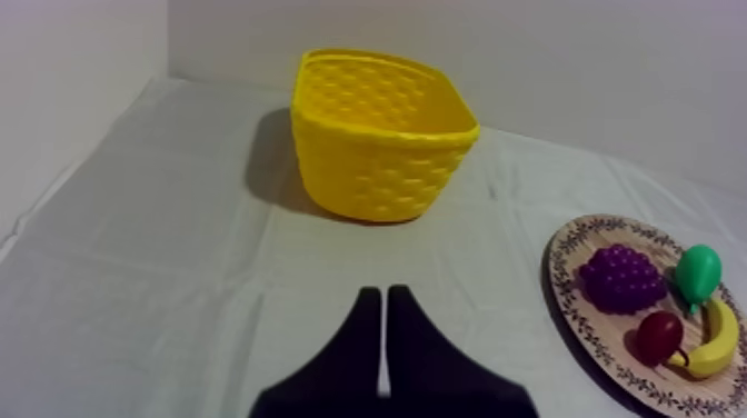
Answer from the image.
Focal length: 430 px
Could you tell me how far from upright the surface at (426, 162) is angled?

3 degrees

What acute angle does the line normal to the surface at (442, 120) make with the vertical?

75 degrees

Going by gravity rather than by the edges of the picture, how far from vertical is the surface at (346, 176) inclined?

8 degrees

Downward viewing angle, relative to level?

37 degrees

